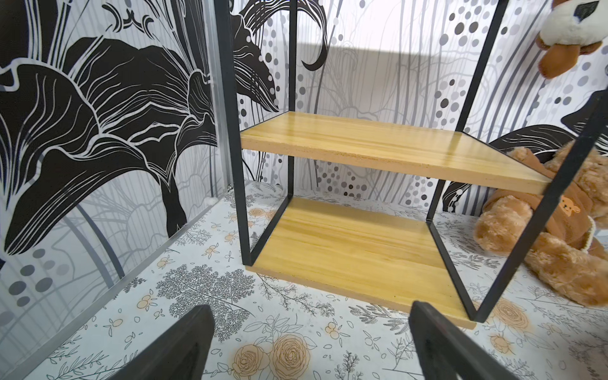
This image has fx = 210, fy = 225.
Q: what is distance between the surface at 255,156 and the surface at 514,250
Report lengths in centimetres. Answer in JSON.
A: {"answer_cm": 48.9}
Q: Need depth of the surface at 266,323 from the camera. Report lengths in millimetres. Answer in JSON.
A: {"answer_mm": 242}
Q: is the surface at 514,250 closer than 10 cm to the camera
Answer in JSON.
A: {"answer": false}
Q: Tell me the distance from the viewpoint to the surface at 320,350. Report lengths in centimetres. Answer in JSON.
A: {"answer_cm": 22.4}
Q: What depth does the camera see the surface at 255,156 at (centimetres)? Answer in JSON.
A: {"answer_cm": 54.1}
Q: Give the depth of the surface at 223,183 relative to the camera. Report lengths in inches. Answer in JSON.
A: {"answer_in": 22.1}
